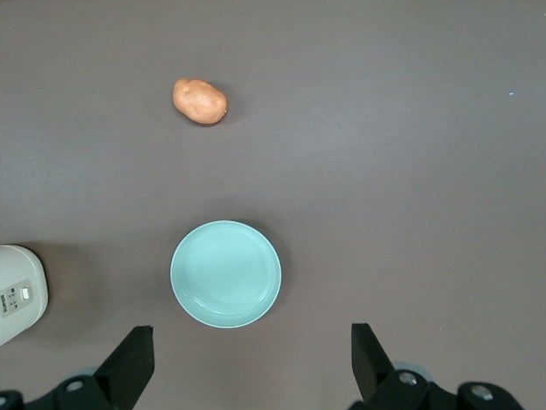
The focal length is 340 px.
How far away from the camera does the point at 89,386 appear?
0.477 ft

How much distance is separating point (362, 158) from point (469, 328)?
1.275 feet

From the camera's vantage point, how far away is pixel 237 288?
62.4 cm

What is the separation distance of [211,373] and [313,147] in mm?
475

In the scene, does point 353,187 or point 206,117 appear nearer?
point 206,117

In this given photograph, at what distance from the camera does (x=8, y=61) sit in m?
0.600

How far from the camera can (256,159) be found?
0.609 meters

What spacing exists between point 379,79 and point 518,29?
257mm

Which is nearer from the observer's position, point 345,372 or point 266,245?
point 266,245

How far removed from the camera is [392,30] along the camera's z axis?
584 millimetres

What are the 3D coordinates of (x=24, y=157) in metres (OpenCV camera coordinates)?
(-0.456, -0.086, 0.616)

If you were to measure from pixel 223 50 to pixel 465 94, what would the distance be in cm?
43.9

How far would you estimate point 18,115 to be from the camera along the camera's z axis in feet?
1.996

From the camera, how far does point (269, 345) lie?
25.31 inches

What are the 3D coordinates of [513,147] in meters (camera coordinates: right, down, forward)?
(0.438, -0.105, 0.600)

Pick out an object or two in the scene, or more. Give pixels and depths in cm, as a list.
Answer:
- pale green plate (225,274): 62.2 cm
- small button panel (14,297): 54.3 cm

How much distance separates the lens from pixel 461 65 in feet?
1.928

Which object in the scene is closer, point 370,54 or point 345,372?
point 370,54
